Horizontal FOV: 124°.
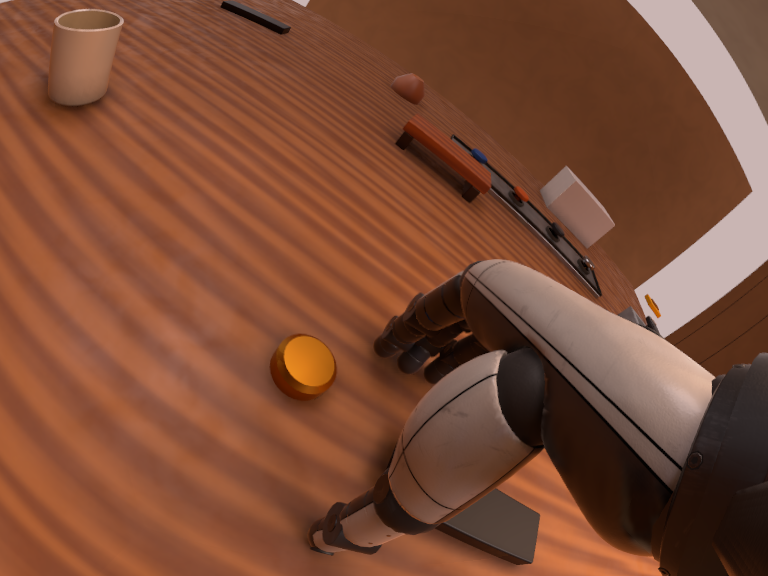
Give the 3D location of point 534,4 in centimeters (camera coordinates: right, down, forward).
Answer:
(174.2, -328.2, 290.2)

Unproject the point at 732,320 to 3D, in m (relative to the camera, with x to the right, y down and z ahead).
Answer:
(3.958, 0.369, 2.609)

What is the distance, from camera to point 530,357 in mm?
98

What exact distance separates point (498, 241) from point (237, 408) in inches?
19.71

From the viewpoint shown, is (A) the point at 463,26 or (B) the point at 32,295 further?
(A) the point at 463,26

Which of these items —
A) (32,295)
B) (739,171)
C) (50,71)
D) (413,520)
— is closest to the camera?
(413,520)

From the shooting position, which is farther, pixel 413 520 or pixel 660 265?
pixel 660 265

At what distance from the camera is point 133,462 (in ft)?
0.455

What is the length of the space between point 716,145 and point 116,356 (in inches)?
228.85

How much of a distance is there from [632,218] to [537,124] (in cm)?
194.2

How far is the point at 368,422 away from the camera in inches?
9.51

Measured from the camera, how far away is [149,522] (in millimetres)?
125

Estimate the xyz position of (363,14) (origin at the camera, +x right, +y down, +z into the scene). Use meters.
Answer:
(-0.256, -3.414, 3.491)

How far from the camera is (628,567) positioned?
29.1 centimetres

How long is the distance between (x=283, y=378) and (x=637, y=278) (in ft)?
19.597

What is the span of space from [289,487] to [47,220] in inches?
9.84

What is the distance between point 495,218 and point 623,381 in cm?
60.9

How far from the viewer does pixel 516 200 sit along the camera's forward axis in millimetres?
737

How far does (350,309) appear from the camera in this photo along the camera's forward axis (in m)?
0.296

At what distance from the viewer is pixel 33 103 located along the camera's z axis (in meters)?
0.193

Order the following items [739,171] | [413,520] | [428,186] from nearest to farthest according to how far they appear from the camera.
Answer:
[413,520] < [428,186] < [739,171]

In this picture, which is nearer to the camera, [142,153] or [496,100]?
[142,153]

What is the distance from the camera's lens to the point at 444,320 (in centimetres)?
20.1
